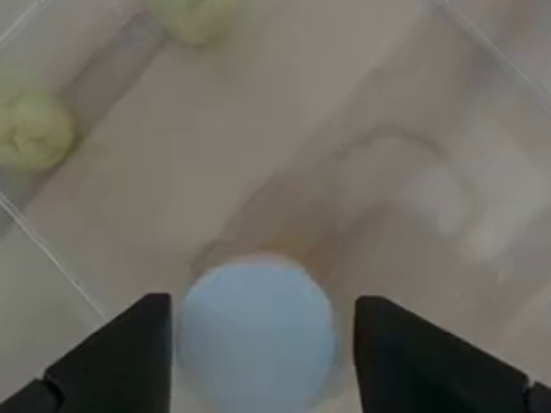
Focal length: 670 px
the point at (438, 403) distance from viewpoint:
3.0 inches
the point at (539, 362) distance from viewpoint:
6.8 inches
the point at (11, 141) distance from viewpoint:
5.5 inches
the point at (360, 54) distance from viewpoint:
6.9 inches
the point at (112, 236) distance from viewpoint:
6.8 inches
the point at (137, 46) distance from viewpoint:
6.9 inches
